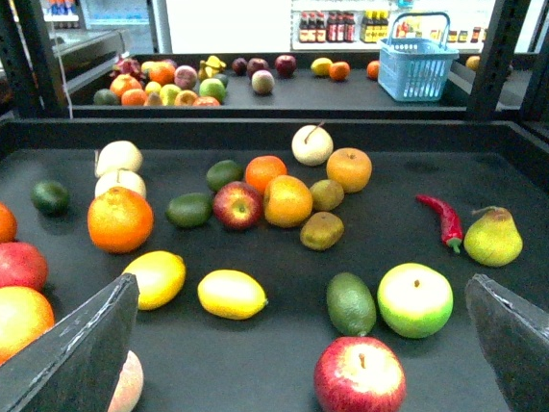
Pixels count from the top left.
Q: From the viewpoint of this shot, is the spot at [297, 295] under 300 mm away? True or false?
A: False.
Q: From the viewpoint of this shot, is the green oval fruit at [350, 302] under 220 mm away? True or false?
A: False.
Q: From the viewpoint of this shot, is the lemon at [232, 294] under 200 mm away? True or false?
A: False.
Q: From the viewpoint of this shot, is the shelf at [393, 221] under 400 mm away? True or false?
A: False.
